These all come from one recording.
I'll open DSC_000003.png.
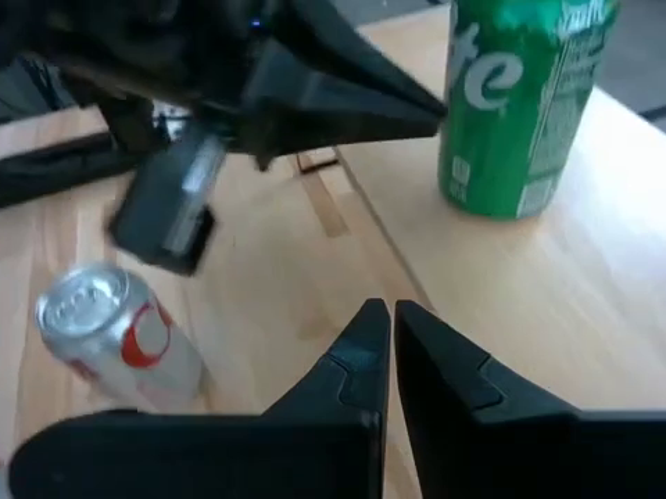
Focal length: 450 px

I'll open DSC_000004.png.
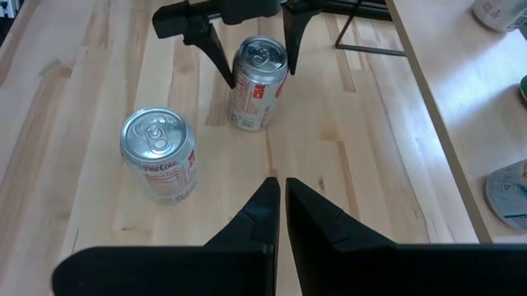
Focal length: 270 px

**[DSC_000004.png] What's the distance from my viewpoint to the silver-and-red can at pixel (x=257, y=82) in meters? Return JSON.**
{"result_m": 0.290}

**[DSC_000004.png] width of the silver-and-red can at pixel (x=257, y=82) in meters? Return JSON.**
{"result_m": 0.054}

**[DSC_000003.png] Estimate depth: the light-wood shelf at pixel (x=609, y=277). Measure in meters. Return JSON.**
{"result_m": 0.217}

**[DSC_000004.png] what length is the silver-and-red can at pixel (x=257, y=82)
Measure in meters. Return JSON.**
{"result_m": 0.125}

